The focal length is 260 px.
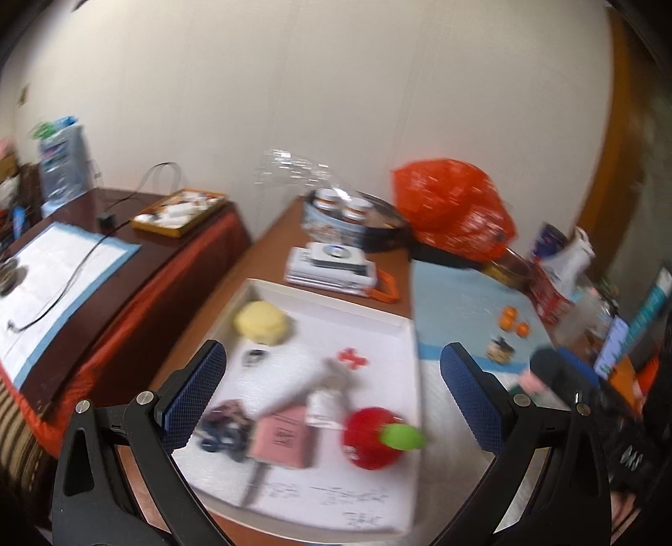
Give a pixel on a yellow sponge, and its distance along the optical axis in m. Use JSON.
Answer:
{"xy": [261, 321], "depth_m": 0.325}

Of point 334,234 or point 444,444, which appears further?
point 334,234

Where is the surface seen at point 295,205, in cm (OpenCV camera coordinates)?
(-11.0, -20.6, 74.2)

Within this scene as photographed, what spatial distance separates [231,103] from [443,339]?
2.870 ft

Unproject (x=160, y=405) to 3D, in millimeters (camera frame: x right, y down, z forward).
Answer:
(-55, 42, 62)

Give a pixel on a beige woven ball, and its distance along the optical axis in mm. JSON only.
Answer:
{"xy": [500, 349], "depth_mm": 374}

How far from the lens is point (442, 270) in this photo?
56.1cm

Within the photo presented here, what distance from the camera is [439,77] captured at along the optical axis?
535 millimetres

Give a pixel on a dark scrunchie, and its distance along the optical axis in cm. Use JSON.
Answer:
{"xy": [221, 424], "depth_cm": 21.4}

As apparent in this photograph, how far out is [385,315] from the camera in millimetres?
376

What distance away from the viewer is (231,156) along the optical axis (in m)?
0.76

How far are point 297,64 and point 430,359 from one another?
81.6 cm

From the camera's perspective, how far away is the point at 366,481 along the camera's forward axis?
0.20 metres

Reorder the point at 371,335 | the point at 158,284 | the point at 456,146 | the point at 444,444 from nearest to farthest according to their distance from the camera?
the point at 444,444
the point at 371,335
the point at 158,284
the point at 456,146

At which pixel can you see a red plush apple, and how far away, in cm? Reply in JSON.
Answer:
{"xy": [372, 433], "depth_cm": 21.3}

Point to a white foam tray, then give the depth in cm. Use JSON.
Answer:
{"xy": [395, 326], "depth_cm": 38.0}

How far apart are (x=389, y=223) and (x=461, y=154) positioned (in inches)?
14.03

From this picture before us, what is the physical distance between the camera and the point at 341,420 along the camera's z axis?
23.3cm

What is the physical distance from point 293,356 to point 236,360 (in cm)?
10.4

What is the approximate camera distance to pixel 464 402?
3.20 inches

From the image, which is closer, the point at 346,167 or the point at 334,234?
the point at 334,234

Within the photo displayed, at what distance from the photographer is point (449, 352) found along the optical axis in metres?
0.10
